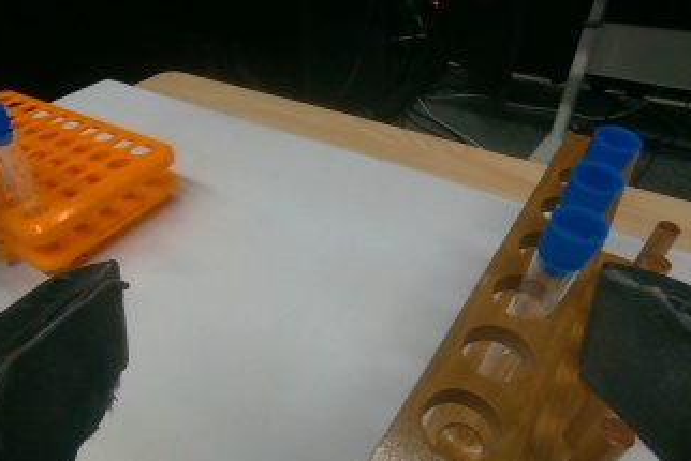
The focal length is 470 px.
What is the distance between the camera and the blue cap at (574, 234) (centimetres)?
roughly 13.9 centimetres
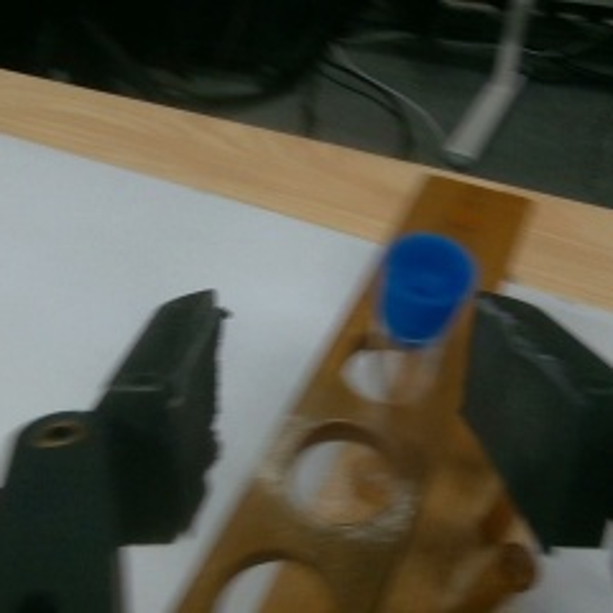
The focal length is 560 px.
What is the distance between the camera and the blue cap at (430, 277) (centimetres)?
roughly 10.0 centimetres
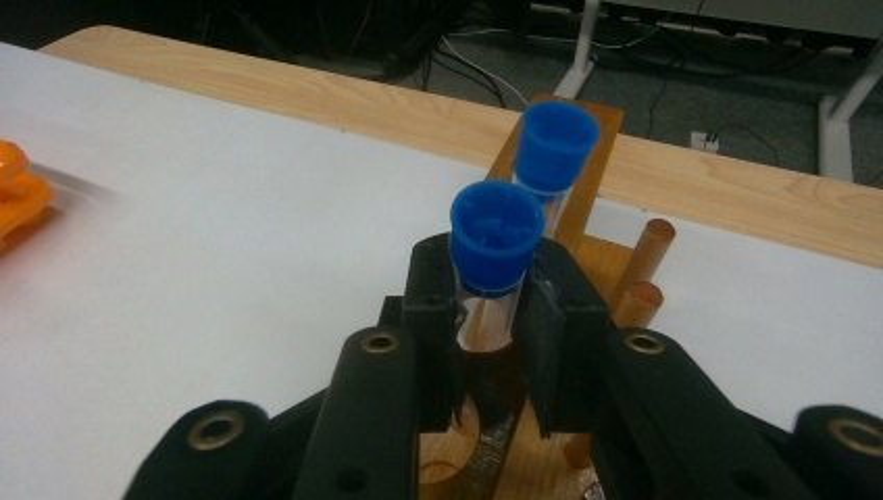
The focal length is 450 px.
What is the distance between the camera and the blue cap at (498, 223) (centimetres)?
roughly 7.4 centimetres
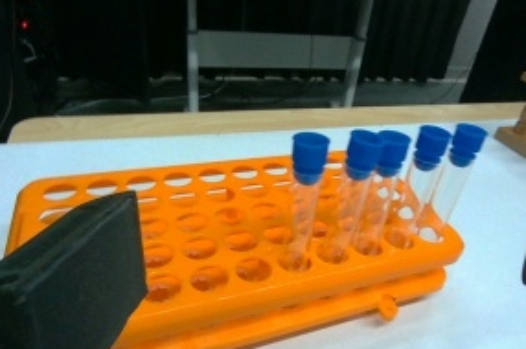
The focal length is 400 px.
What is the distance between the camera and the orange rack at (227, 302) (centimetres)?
roughly 18.6 centimetres
